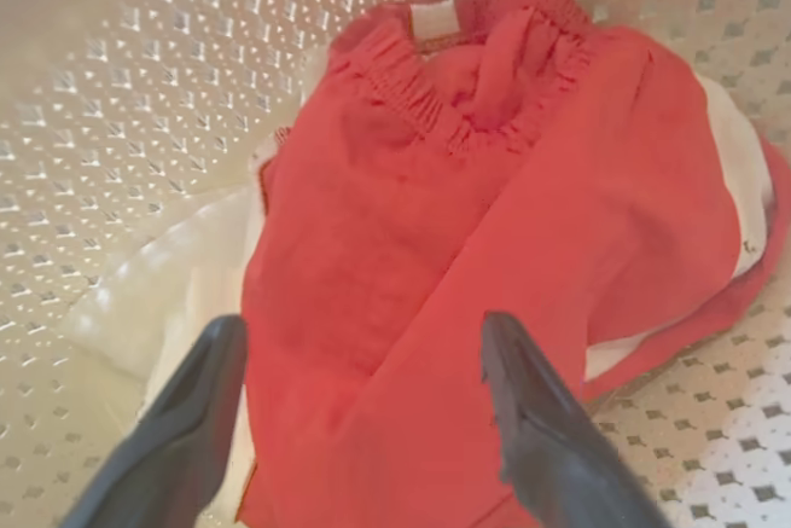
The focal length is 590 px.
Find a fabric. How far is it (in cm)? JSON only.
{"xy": [496, 173], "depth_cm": 17.3}
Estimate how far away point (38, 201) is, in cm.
17.6
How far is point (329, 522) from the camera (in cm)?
18.6
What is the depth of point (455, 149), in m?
0.18
